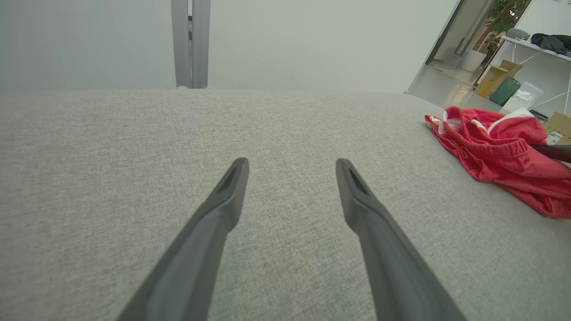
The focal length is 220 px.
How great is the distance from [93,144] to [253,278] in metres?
0.149

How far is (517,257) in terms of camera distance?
0.170 m

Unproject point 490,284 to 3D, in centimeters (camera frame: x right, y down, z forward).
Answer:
(14.4, 9.3, 14.3)

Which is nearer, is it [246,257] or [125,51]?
[246,257]

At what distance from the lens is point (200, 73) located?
0.545 metres

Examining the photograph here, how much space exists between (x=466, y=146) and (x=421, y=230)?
18.7 cm

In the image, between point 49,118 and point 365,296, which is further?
point 49,118

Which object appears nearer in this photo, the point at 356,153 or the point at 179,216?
the point at 179,216

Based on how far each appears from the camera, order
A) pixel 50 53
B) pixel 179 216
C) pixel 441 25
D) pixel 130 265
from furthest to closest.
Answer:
pixel 441 25, pixel 50 53, pixel 179 216, pixel 130 265

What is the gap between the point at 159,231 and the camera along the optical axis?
0.116m

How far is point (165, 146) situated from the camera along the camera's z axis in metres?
0.169

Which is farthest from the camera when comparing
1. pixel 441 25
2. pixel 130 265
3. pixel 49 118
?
pixel 441 25

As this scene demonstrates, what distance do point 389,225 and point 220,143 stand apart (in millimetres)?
153

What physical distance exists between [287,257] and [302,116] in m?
0.183

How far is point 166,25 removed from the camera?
17.64 inches

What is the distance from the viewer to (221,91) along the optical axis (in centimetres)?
29.8

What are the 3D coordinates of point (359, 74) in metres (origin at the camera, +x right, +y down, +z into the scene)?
(0.284, -0.304, 0.824)

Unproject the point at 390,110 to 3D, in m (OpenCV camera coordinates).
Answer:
(0.185, -0.075, 0.379)

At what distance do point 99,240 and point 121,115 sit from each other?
0.424 feet

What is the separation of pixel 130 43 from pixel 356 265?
56.0 centimetres

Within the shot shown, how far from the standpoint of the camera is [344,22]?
0.653m

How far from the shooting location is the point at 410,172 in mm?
223

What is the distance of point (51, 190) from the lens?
119mm
